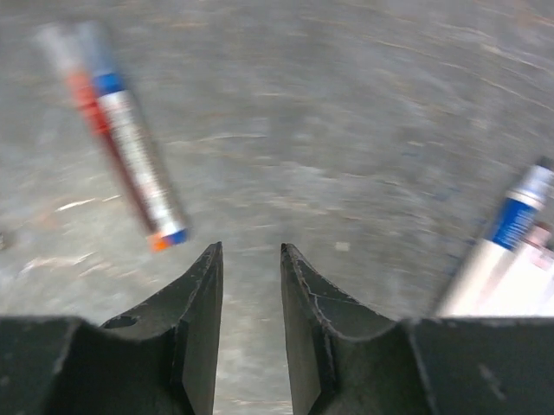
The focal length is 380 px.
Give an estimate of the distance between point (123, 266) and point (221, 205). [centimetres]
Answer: approximately 7.1 cm
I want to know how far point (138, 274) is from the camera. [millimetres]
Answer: approximately 223 mm
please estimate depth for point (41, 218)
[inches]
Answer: approximately 8.6 in
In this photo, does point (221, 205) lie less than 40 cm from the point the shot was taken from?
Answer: yep
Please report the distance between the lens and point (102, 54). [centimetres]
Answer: approximately 20.7 cm
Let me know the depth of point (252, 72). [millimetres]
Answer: approximately 217 mm
